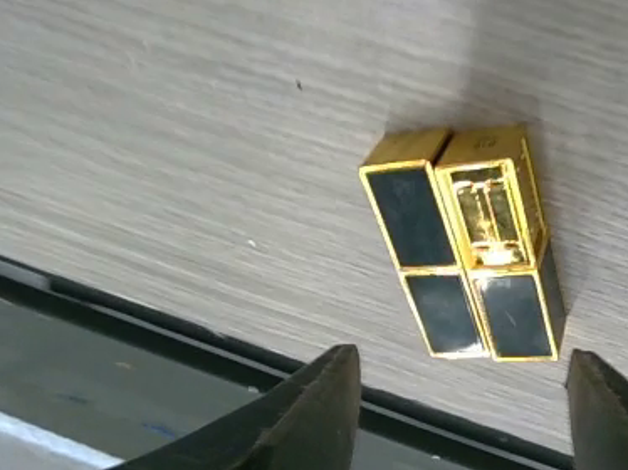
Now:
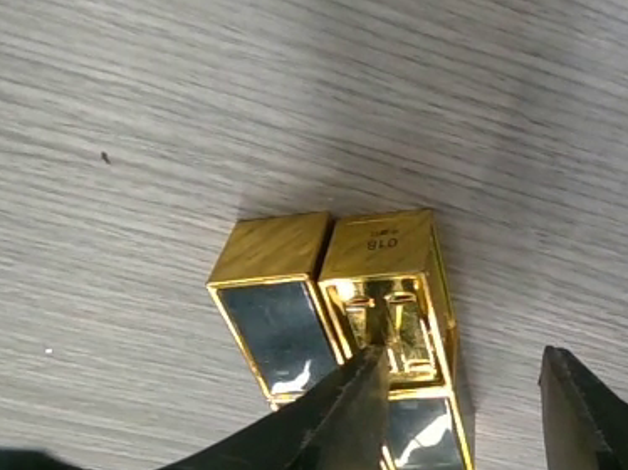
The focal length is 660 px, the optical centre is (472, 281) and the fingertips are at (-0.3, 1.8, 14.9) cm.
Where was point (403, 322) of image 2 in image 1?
[497, 206]
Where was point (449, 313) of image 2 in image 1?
[539, 215]
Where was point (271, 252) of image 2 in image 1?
[404, 152]
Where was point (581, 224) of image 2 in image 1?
out of view
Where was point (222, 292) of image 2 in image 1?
[368, 175]
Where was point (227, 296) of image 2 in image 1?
[371, 178]
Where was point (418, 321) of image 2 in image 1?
[508, 204]
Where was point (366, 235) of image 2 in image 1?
[474, 140]
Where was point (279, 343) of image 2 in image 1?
[407, 220]
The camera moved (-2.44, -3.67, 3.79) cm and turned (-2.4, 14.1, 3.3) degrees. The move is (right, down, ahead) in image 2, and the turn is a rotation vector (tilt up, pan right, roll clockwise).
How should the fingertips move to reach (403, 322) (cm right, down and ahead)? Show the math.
In image 1: (497, 206)
Lens distortion: small
Corrected for the turn = (497, 206) rotated by (2.4, -14.1, -3.3) degrees = (327, 179)
Shift in y = 179 - 322 = -143 px
Pixels from centre = 179 - 281 = -102 px
Depth = (focal length * move down - pixels from centre * move ahead) / shift = (660 * (-3.67) - (-102) * 3.79) / (-143) = (-2422.2 - (-386.58)) / (-143) = -2035.62 / (-143) = 14.2 cm
Right of the camera = (x - centre x) * depth / focal length = (403 - 472) * 14.2 / 660 = -1.5 cm
Down from the camera = (y - centre y) * depth / focal length = (322 - 281) * 14.2 / 660 = 0.9 cm
Offset = (right, down, depth) - fingertips = (-1.5, 0.9, 14.2) - (-0.3, 1.8, 14.9) = (-1.2, -0.9, -0.7) cm
If I closed now, would that point be between the fingertips? maybe
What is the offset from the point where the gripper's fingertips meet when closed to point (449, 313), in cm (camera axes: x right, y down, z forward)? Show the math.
In image 1: (539, 215)
Lens distortion: small
Corrected for the turn = (539, 215) rotated by (2.4, -14.1, -3.3) degrees = (371, 187)
Shift in y = 187 - 313 = -126 px
Pixels from centre = 187 - 281 = -94 px
Depth = (focal length * move down - pixels from centre * move ahead) / shift = (660 * (-3.67) - (-94) * 3.79) / (-126) = (-2422.2 - (-356.26)) / (-126) = -2065.94 / (-126) = 16.4 cm
Right of the camera = (x - centre x) * depth / focal length = (449 - 472) * 16.4 / 660 = -0.6 cm
Down from the camera = (y - centre y) * depth / focal length = (313 - 281) * 16.4 / 660 = 0.8 cm
Offset = (right, down, depth) - fingertips = (-0.6, 0.8, 16.4) - (-0.3, 1.8, 14.9) = (-0.3, -1.0, 1.5) cm
If I closed now, would that point be between the fingertips? no
